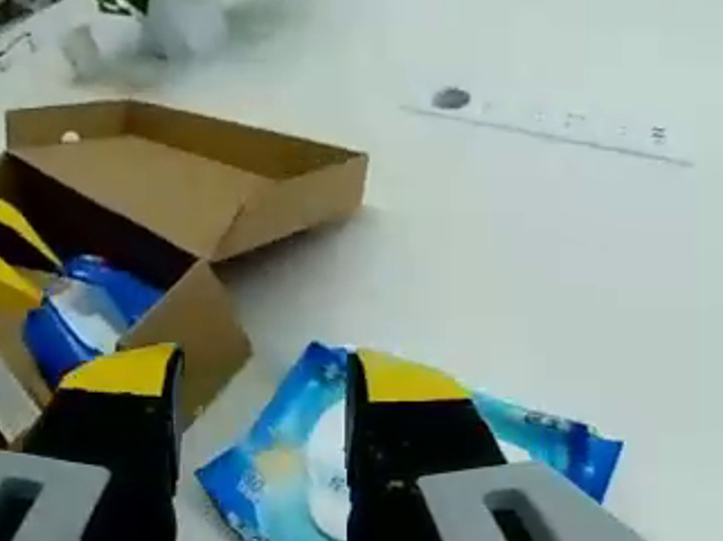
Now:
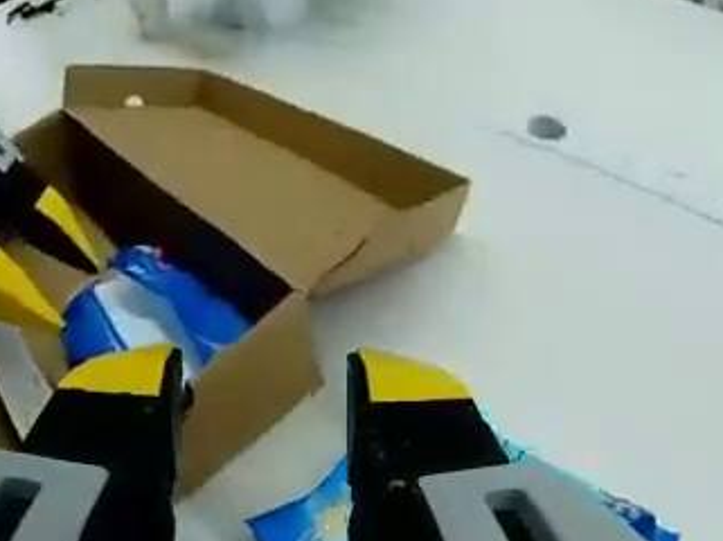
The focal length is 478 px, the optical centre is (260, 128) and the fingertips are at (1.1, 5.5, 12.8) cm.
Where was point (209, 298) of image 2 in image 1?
[143, 287]
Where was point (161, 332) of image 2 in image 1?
[105, 323]
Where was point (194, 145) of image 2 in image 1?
[129, 168]
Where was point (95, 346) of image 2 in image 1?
[55, 343]
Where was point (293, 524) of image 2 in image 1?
[233, 467]
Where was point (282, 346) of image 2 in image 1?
[200, 313]
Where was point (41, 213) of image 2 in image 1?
out of view
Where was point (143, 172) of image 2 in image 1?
[83, 194]
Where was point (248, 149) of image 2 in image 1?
[183, 166]
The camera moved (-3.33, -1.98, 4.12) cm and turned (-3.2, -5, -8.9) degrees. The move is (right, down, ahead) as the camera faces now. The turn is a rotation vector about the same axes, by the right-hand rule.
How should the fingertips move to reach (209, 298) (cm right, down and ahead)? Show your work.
Same point in image 1: (143, 287)
Lens distortion: small
Corrected for the turn = (143, 287) rotated by (3.2, 5, 8.9) degrees = (168, 239)
Shift in y = 239 - 298 = -59 px
Pixels from centre = 239 - 128 = 111 px
Depth = (focal length * move down - pixels from centre * move ahead) / shift = (478 * (-1.98) - 111 * 4.12) / (-59) = (-946.44 - 457.32) / (-59) = -1403.76 / (-59) = 23.8 cm
Right of the camera: about -2.6 cm
Down from the camera: about 8.8 cm
From the fingertips = (right, down, depth) - fingertips = (-2.6, 8.8, 23.8) - (1.1, 5.5, 12.8) = (-3.7, 3.3, 11.0) cm
Between the fingers? no
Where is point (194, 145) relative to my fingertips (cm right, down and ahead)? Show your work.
Same point in image 1: (129, 168)
Lens distortion: too large to triangulate
Depth: about 36.8 cm
Right of the camera = (x - centre x) * depth / focal length = (194 - 260) * 36.8 / 478 = -5.1 cm
Down from the camera = (y - centre y) * depth / focal length = (145 - 128) * 36.8 / 478 = 1.3 cm
From the fingertips = (right, down, depth) - fingertips = (-5.1, 1.3, 36.8) - (1.1, 5.5, 12.8) = (-6.2, -4.2, 24.0) cm
Between the fingers? no
